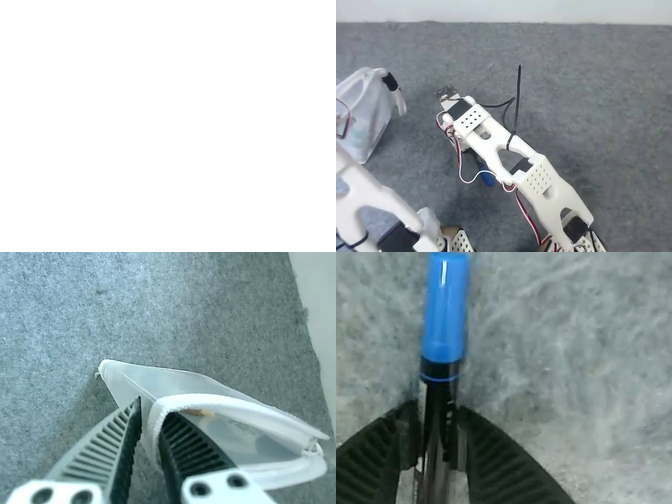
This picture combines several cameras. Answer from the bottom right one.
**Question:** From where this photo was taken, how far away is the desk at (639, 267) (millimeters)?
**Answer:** approximately 101 mm

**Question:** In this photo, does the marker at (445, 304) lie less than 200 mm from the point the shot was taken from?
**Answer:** yes

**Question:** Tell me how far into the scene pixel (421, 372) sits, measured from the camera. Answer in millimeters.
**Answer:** approximately 107 mm

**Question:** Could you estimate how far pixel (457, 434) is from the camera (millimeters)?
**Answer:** approximately 109 mm

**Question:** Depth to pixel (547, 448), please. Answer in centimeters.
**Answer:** approximately 12.5 cm

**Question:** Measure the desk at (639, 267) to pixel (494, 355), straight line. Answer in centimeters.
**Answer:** approximately 4.1 cm

